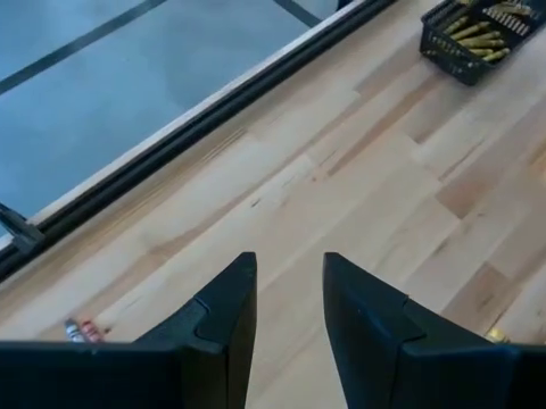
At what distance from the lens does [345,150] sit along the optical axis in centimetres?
44.4

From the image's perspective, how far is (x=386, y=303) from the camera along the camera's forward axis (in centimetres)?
7.3

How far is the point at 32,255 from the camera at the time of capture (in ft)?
1.205

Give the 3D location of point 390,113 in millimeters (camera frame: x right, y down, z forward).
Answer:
(148, -115, 469)

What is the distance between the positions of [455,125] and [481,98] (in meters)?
0.062

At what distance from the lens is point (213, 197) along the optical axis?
1.350 ft

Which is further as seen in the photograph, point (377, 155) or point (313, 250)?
point (377, 155)

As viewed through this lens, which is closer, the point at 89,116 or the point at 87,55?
the point at 89,116

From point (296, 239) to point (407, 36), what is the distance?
34.7cm

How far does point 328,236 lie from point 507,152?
24.9cm

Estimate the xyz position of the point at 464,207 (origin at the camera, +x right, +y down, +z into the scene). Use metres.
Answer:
(0.214, 0.003, 0.418)

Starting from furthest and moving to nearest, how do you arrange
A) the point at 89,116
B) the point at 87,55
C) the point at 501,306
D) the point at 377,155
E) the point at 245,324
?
the point at 87,55
the point at 89,116
the point at 377,155
the point at 501,306
the point at 245,324

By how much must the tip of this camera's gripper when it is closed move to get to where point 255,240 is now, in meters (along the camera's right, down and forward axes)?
(-0.025, 0.018, 0.283)

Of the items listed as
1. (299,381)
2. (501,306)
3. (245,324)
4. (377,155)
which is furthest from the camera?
(377,155)

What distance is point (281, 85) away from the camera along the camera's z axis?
48.2 centimetres

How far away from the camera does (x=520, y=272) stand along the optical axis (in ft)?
1.272

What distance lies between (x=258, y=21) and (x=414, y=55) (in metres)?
1.439

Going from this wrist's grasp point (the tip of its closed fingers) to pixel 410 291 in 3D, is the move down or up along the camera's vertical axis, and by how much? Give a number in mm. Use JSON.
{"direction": "down", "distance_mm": 68}

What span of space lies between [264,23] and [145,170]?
158.0cm

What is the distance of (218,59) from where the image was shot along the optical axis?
1.645 metres

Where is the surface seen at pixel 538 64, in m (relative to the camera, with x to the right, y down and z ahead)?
(0.362, -0.192, 0.512)

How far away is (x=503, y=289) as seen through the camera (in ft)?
1.245

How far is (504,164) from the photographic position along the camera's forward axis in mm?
443

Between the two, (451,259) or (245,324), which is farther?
(451,259)

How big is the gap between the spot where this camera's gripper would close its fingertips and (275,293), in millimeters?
269

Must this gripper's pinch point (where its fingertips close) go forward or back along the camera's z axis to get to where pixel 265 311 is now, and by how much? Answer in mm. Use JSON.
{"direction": "forward", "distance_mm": 252}

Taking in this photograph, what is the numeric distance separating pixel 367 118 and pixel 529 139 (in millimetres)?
198
